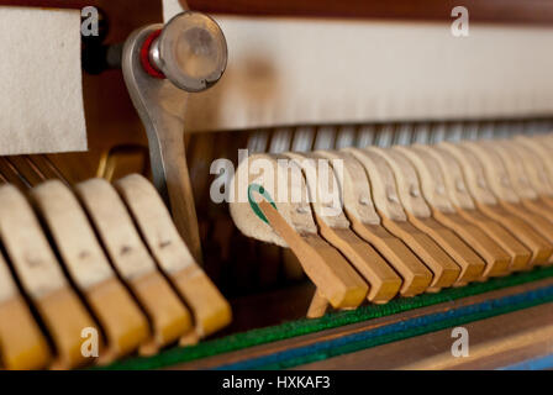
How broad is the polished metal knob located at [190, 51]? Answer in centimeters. 2.5
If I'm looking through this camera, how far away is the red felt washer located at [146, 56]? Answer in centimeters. 31.3
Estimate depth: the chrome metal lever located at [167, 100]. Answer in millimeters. 325
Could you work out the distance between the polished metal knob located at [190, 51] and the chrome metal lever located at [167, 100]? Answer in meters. 0.030
